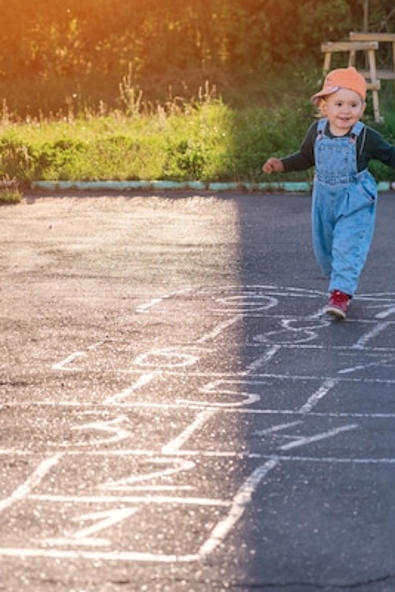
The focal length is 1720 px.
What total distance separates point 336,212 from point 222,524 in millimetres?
4606

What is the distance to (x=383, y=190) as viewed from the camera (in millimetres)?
16832

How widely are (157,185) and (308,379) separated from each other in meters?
8.79

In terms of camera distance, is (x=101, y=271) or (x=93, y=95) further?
(x=93, y=95)

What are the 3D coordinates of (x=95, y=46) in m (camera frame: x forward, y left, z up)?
(26.64, 1.57, 3.82)

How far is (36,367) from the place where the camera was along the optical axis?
8811mm

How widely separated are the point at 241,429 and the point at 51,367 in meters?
1.66

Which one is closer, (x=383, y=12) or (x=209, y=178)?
(x=209, y=178)

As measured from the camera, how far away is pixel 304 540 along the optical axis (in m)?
5.86

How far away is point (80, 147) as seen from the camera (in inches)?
736

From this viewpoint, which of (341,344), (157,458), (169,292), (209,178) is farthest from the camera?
(209,178)

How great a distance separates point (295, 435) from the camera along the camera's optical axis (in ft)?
24.2

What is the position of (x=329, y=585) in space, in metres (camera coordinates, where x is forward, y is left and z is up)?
(5.40, -0.42, -0.91)

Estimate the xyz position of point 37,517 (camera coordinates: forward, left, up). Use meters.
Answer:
(6.13, 0.57, -0.79)

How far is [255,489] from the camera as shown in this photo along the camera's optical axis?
650 centimetres

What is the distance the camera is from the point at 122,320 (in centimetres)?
1018

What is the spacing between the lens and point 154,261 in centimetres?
1257

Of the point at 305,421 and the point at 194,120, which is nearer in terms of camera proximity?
the point at 305,421

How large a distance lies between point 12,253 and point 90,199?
3.59 m

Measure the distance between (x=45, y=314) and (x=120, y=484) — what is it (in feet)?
12.9

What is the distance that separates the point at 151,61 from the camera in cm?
2618

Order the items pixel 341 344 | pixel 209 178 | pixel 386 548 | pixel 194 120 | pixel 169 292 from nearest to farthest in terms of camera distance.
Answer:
pixel 386 548 < pixel 341 344 < pixel 169 292 < pixel 209 178 < pixel 194 120

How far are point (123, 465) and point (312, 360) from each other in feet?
7.67
